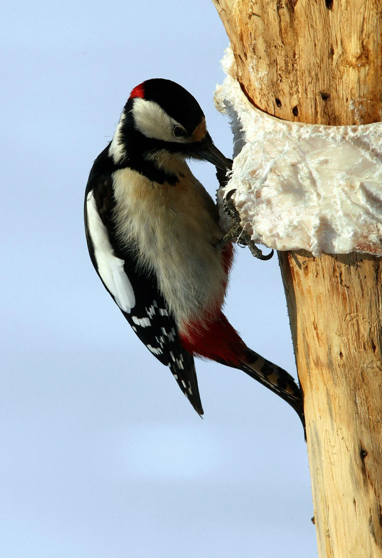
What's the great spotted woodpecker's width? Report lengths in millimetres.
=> 67
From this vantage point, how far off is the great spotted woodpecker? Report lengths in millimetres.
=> 427
